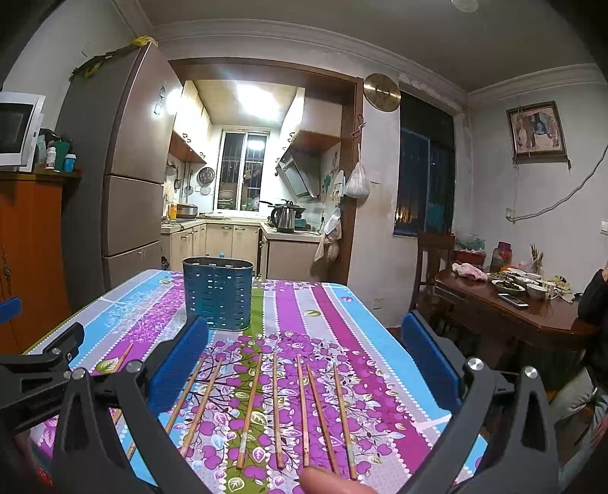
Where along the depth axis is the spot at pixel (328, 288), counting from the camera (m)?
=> 0.829 metres
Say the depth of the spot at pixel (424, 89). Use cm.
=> 163.2 centimetres
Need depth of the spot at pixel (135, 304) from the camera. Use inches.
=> 19.0 inches
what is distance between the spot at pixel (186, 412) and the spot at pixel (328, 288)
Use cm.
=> 65.5 centimetres
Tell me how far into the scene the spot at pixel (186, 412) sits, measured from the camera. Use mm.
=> 228 millimetres
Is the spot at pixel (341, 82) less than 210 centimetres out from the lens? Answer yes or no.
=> Yes
